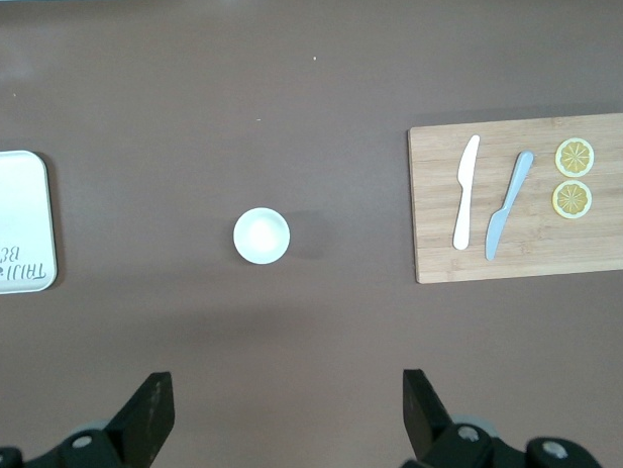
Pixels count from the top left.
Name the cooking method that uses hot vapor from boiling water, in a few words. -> Steaming
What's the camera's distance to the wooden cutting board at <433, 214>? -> 0.592 meters
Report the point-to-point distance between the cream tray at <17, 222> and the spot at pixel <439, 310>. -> 0.680 meters
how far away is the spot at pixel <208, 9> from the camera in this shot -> 0.596 meters
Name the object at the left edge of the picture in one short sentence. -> It is a white, round-cornered tray or lid with dark lettering on it.
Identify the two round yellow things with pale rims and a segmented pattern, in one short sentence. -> They look like lemon slices.
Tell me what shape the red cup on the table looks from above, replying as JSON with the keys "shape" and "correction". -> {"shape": "round", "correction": "The cup-like object is white, not red."}
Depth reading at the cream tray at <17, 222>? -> 0.613 meters
